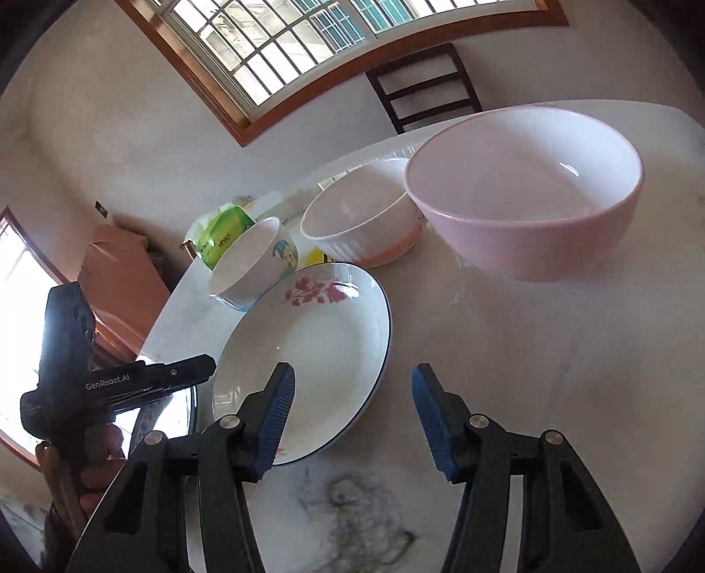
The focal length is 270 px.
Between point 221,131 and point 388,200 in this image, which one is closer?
point 388,200

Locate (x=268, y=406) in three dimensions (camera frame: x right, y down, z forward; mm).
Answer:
(-29, 37, 86)

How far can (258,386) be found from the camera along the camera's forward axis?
0.22 m

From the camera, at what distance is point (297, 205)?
45.0 centimetres

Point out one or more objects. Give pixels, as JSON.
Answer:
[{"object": "pink bowl", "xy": [524, 198]}]

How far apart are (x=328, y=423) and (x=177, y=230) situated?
201.4cm

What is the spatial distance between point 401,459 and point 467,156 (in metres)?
0.20

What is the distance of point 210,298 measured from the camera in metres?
0.41

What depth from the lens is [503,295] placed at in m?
0.15

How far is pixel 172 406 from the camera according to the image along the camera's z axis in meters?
0.25

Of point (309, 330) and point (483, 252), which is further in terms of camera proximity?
point (309, 330)

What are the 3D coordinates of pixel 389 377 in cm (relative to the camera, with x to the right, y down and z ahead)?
(2.4, 4.9, 16.3)

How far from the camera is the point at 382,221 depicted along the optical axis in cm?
17.0

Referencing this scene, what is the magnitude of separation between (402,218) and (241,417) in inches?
5.96

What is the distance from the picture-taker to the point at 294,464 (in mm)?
155

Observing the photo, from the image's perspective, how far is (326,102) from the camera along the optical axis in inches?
33.10

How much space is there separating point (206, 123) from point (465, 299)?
139.6 centimetres

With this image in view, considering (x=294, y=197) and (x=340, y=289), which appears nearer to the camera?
(x=340, y=289)
